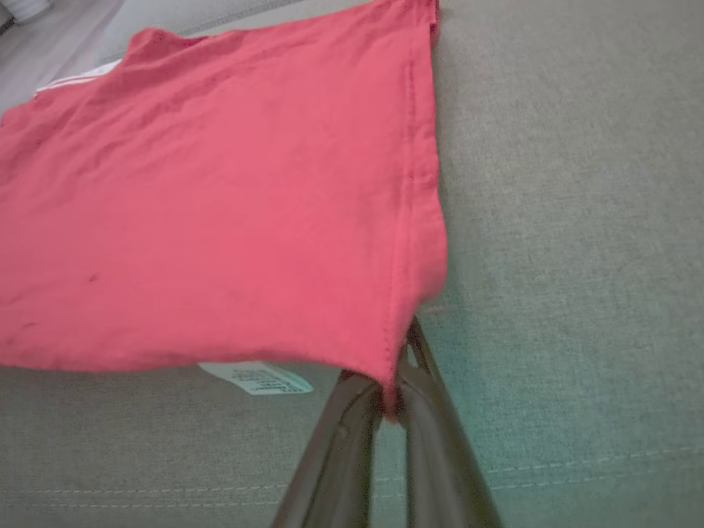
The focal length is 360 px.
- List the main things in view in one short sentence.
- There is a red cloth with a white tag, a grey-green fabric surface, and a dark gripper.
- depth from camera for the surface at (x=166, y=386)
(Unit: cm)
- 18.3 centimeters
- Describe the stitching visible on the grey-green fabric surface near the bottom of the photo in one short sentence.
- Two roughly parallel lines of pale stitching run across the fabric.
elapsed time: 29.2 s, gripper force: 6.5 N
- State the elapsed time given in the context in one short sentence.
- The elapsed time is 29.2 s.
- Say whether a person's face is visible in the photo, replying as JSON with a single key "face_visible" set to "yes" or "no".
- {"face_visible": "no"}
- i need the depth for the white care label at pixel (x=257, y=377)
(Unit: cm)
- 17.0 centimeters
- how far apart the white care label at pixel (x=257, y=377) and the surface at (x=285, y=61)
(Unit: cm)
- 23.5 centimeters
